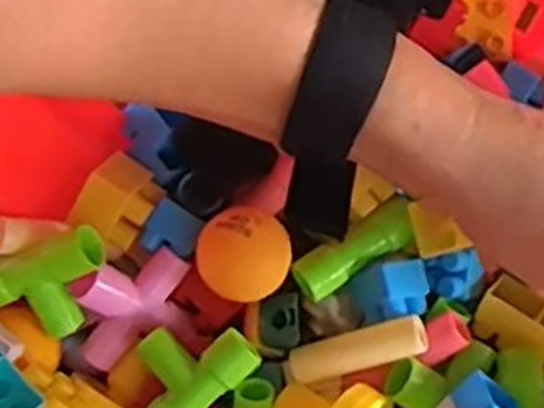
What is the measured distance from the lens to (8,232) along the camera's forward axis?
36.3 cm

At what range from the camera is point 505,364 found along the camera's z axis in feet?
1.188

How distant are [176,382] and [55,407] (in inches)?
1.85

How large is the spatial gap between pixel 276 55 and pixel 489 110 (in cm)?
6.5

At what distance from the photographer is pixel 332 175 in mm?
290

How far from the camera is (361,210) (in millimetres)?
376

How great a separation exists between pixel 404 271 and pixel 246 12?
0.516 feet

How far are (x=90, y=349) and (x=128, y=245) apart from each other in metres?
0.046

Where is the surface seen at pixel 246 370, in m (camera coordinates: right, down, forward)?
(-0.010, 0.067, 0.358)

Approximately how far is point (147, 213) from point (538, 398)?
176 mm

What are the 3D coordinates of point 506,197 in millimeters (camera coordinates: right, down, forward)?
(69, -2, 260)

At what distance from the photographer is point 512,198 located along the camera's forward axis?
260 millimetres

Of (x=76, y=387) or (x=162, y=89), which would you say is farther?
(x=76, y=387)

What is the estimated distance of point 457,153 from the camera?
10.05 inches

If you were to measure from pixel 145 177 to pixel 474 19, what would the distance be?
16.4 cm

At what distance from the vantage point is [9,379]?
13.10 inches

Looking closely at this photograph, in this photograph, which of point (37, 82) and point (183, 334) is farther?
point (183, 334)

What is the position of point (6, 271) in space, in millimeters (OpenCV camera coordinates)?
(-106, 27, 364)

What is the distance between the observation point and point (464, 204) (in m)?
0.264

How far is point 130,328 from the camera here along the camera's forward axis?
0.378 metres
